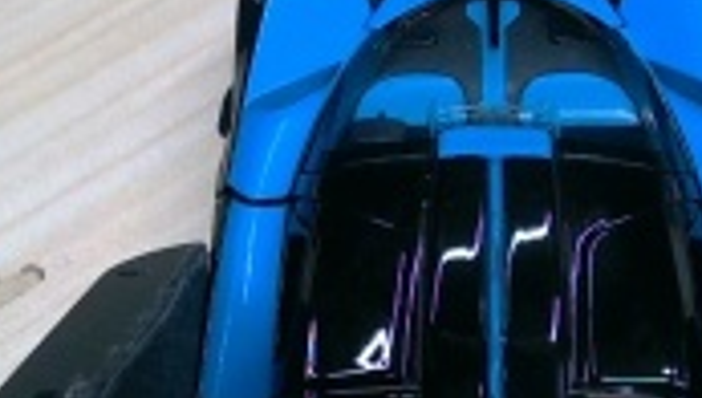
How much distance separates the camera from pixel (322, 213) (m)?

0.085 metres.

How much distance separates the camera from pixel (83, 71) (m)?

0.154 metres.

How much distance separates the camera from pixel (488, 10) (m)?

0.093 metres.

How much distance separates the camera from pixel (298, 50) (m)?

0.097 metres.

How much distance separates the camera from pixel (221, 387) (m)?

0.082 metres.

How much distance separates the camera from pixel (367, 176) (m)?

0.085 metres.

